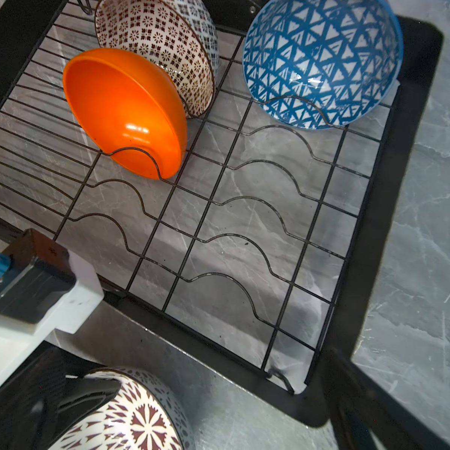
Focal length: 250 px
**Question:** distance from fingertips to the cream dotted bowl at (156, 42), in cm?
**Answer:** 23.3 cm.

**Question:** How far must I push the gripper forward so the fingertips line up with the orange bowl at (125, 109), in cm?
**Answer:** 18.9 cm.

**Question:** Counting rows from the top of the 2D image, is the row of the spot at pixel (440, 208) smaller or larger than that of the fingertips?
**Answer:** Smaller.

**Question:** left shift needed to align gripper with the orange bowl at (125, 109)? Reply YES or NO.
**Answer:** YES.

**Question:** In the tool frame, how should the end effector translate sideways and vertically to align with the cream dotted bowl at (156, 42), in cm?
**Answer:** 3.1 cm left, then 11.6 cm up.

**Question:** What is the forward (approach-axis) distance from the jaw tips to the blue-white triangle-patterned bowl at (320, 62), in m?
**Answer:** 0.212 m.

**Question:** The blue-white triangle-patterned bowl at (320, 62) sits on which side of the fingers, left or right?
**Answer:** Right.

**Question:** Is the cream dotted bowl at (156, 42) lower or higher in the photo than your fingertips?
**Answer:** Higher.

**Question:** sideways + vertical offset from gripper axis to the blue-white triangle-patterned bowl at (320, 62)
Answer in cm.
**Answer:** 12.1 cm right, then 10.3 cm up.

